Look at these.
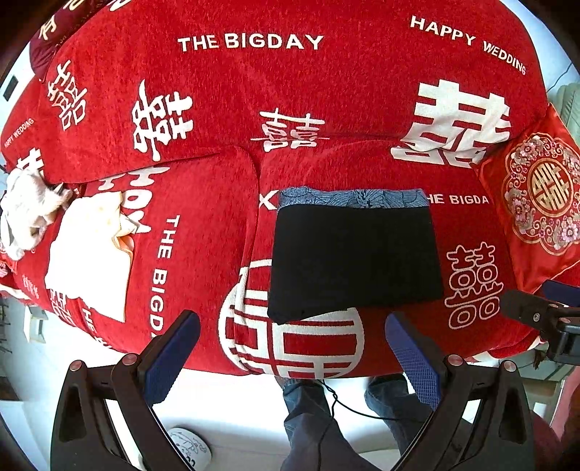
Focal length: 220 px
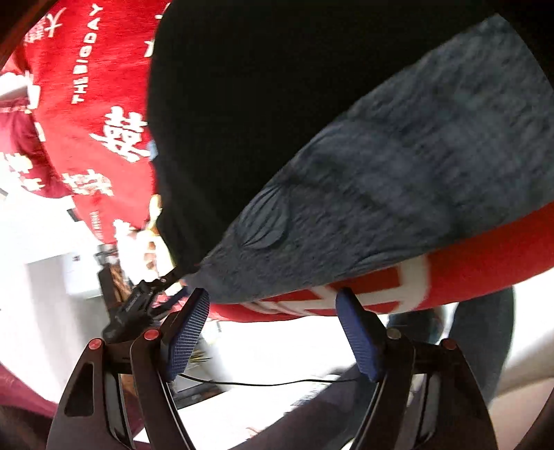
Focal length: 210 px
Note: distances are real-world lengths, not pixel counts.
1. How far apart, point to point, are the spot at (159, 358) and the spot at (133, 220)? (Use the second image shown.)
125.0cm
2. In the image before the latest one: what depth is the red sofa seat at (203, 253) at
41.6cm
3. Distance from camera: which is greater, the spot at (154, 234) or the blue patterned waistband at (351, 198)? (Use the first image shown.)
The spot at (154, 234)
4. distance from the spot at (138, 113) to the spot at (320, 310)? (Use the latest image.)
58.0cm
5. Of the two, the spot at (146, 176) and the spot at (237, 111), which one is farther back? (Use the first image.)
The spot at (146, 176)
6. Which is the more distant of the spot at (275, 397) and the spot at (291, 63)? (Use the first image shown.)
The spot at (275, 397)
